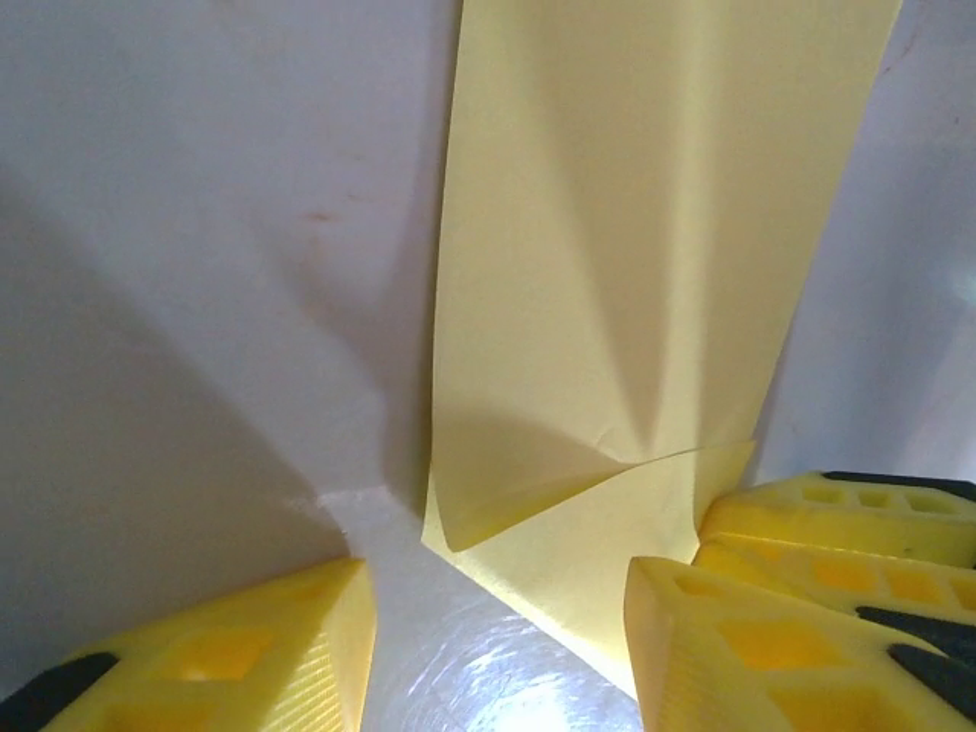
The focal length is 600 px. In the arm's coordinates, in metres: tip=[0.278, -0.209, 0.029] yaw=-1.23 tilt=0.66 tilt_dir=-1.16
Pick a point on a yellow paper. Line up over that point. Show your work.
Yellow paper: pixel (648, 148)
Spot straight below the gripper: (453, 546)
Gap right in the image ≈ 0.039 m
Gap up in the image ≈ 0.063 m
Image right, in the arm's axes = (cos(yaw), sin(yaw)) = (cos(-1.23), sin(-1.23)) = (0.334, -0.942)
Image up, in the arm's axes = (-sin(yaw), cos(yaw)) = (0.942, 0.334)
Move = gap right · image right + gap up · image up = 0.039 · (0.334, -0.942) + 0.063 · (0.942, 0.334) = (0.072, -0.016) m
New position = tip + move = (0.278, -0.209) + (0.072, -0.016) = (0.350, -0.225) m
Length of the move = √(0.072² + (-0.016)²) = 0.074 m
Lined up before the move (within 0.02 m)? 0.074 ≥ 0.02, so no
